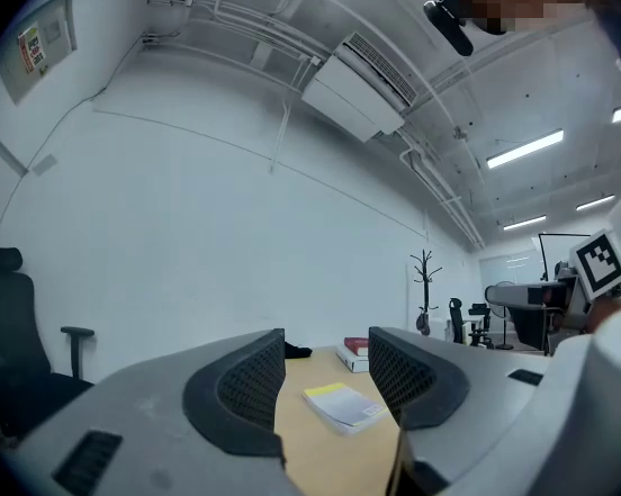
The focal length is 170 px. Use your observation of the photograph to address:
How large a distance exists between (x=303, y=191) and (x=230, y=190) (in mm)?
558

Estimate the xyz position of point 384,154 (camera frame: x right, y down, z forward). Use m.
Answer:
(1.080, -1.410, 2.208)

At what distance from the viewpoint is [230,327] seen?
35.11 inches

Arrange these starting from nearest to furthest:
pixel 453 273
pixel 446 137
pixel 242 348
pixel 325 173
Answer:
pixel 242 348 → pixel 325 173 → pixel 446 137 → pixel 453 273

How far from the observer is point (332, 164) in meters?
1.58

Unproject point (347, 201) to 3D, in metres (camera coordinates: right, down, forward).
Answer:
(0.346, -0.444, 1.568)

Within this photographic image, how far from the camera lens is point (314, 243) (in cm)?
129.0

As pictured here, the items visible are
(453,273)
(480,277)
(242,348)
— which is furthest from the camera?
(480,277)

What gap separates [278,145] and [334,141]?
0.76 m

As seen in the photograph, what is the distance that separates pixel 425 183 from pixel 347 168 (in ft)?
4.17

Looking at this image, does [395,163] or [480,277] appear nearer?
[395,163]

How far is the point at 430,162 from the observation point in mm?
1671

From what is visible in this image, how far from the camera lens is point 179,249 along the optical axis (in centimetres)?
84.0

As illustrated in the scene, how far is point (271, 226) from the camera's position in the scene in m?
1.15

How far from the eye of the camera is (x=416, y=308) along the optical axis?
1.88 meters

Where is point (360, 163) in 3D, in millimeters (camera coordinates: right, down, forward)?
(581, -1009, 1839)

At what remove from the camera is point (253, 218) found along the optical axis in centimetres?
109.4

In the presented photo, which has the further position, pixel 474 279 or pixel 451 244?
pixel 474 279

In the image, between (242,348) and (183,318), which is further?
(183,318)

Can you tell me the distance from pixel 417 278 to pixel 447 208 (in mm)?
1532

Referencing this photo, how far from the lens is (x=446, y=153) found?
2.25m

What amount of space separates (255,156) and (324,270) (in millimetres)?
1013

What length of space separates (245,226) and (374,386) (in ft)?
3.60
